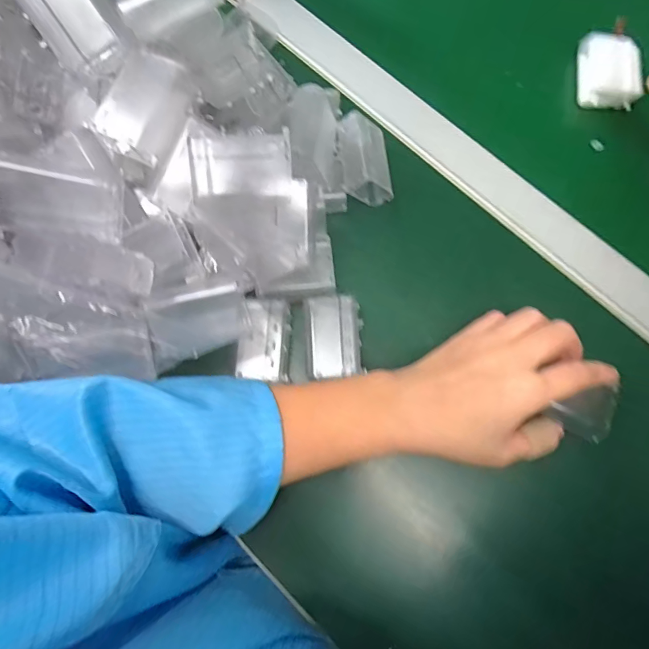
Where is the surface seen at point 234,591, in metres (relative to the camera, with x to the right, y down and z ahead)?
(-0.053, 0.157, 0.249)

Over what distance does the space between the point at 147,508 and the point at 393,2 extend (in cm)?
48.3

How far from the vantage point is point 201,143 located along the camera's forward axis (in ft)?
0.759

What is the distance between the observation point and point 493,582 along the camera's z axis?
0.336 m

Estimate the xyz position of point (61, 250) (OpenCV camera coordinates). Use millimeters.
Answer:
(-142, -40, 230)

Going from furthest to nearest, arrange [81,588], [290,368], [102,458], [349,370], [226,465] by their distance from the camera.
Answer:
[290,368] > [349,370] > [226,465] > [102,458] > [81,588]

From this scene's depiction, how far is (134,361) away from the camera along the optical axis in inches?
9.81

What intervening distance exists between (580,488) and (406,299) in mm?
202

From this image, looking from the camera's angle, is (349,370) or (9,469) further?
(349,370)

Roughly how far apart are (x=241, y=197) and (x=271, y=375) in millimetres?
117

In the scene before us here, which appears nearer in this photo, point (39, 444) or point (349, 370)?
point (39, 444)

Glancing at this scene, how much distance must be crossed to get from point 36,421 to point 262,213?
168mm

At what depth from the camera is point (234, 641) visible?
0.215m

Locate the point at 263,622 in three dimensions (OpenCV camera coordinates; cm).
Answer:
(-3.4, 16.8, 23.8)

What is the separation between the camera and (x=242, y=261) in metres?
0.270

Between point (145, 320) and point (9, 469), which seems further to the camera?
point (145, 320)

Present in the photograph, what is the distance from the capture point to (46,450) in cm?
20.9

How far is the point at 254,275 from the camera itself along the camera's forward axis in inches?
10.95

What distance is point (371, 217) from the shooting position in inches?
13.03

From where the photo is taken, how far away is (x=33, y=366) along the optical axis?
0.749 ft

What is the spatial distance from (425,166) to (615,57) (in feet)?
0.593

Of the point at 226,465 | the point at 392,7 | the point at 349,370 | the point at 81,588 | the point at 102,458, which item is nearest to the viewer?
the point at 81,588
